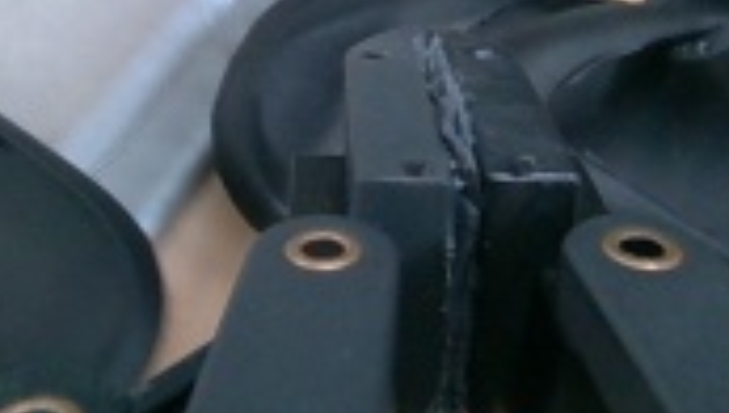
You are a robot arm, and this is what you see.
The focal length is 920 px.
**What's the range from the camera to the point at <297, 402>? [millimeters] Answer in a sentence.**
The distance between the lens and the point at <297, 402> is 58 millimeters.

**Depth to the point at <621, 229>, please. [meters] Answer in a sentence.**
In camera coordinates, the point at <621, 229> has a depth of 0.076 meters.

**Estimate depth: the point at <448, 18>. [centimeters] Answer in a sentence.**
From where the picture was taken, the point at <448, 18> is about 28.8 centimeters away.

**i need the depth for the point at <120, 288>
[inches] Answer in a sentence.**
The estimated depth of the point at <120, 288> from the camera is 9.9 inches.

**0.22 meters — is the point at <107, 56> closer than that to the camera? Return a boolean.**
false

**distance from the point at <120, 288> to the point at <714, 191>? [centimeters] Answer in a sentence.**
A string stretched from the point at <120, 288> to the point at <714, 191> would measure 17.4 centimeters.

